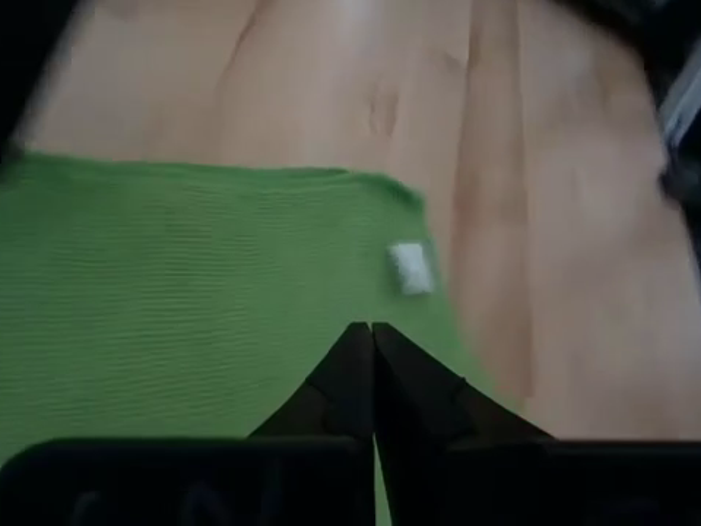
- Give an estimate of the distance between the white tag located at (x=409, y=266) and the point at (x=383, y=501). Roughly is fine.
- 10 centimetres
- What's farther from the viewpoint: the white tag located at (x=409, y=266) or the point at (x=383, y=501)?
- the white tag located at (x=409, y=266)
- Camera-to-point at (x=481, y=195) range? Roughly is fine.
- 26 centimetres
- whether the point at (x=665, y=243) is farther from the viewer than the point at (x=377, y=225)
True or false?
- true
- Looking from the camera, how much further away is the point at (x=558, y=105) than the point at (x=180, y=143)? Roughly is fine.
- 15 centimetres
